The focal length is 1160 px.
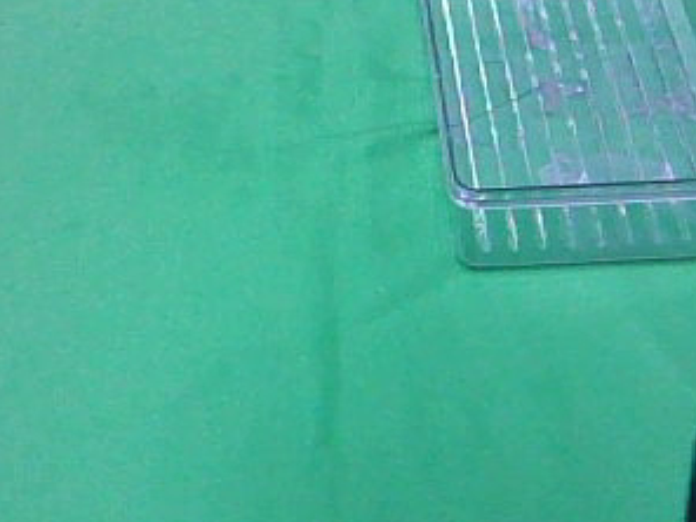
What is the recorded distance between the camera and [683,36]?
518mm

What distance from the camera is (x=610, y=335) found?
426 millimetres

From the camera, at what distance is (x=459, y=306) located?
1.423 feet

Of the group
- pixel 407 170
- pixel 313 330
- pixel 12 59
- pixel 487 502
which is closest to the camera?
pixel 487 502

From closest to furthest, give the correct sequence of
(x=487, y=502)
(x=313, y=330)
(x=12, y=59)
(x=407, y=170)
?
(x=487, y=502)
(x=313, y=330)
(x=407, y=170)
(x=12, y=59)

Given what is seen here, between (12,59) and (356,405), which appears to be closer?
(356,405)

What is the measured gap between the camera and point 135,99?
503 mm

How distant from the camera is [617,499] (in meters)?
0.388

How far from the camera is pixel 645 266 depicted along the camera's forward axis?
1.457 feet

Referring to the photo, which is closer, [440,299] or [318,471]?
[318,471]

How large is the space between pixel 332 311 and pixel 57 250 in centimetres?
11.2

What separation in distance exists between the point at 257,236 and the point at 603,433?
0.492ft

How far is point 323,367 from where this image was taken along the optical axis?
41.8 centimetres

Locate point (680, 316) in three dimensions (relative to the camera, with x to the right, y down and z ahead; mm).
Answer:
(121, 20, 431)

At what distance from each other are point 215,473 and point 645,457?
14.4 cm

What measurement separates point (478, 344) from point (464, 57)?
15.2 cm

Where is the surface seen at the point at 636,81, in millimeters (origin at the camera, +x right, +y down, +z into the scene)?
(124, -78, 504)

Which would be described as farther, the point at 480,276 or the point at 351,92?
the point at 351,92

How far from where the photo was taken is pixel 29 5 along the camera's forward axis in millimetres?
542

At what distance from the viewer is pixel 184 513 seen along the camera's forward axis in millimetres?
385

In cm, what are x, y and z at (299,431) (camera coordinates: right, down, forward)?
(-1.7, 5.9, 40.3)

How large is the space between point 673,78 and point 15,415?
30.5cm

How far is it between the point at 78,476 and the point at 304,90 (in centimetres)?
19.8
